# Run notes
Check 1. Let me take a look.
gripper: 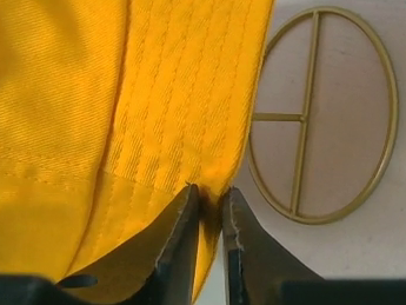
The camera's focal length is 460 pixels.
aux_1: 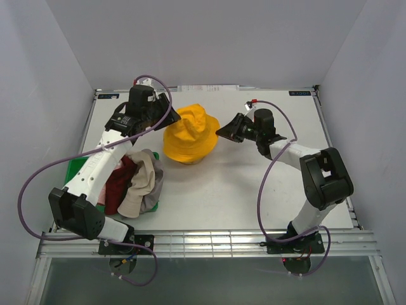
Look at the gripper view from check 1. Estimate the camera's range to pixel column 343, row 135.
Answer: 28.0 cm
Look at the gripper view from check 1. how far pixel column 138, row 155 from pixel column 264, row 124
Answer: 21.7 cm
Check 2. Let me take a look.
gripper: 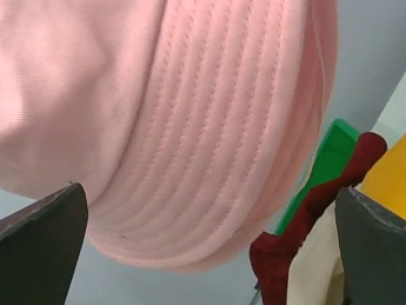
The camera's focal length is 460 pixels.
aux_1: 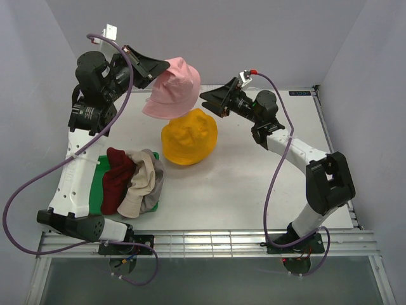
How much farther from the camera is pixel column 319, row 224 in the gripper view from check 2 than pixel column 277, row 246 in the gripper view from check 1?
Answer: 33.6 cm
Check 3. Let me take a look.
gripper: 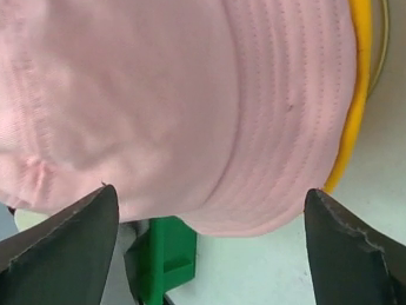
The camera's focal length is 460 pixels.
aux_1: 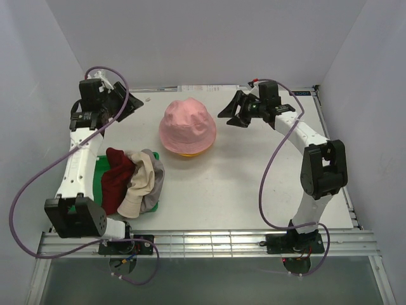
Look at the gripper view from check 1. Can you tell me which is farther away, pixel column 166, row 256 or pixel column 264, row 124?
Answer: pixel column 264, row 124
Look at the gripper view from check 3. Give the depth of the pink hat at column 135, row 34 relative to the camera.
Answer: 17.7 cm
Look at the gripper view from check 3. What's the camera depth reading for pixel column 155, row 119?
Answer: 18.8 cm
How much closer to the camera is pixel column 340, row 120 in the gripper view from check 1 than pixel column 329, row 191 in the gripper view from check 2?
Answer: 20.3 cm
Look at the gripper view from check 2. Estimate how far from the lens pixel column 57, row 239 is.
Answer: 12.6 cm
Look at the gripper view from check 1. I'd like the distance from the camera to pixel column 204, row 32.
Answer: 13.7 cm
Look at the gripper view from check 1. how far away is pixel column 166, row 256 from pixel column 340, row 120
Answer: 21.7 cm
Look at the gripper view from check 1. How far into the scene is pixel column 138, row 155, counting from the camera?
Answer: 14.6 cm
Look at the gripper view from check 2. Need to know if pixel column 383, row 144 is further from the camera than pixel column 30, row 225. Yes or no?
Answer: yes
